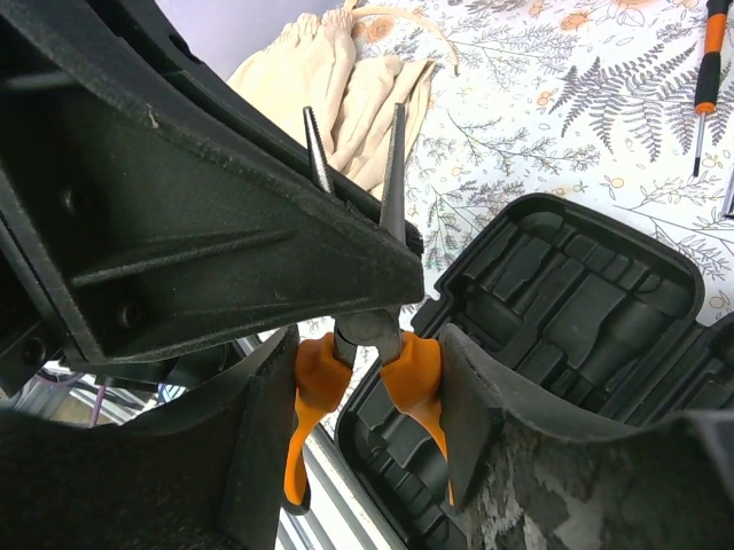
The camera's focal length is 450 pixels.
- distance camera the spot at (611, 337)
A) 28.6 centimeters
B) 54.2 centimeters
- A)
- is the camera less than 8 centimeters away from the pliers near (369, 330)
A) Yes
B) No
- B)
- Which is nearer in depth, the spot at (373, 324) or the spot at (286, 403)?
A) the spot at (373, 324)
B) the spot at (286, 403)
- B)
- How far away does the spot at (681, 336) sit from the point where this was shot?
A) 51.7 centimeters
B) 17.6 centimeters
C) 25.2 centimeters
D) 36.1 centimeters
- C)
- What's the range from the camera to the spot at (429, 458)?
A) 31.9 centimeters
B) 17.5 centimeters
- A)
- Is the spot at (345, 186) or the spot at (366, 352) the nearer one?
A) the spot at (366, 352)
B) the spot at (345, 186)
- B)
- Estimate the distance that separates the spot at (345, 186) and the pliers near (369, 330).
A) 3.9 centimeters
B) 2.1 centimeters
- A)
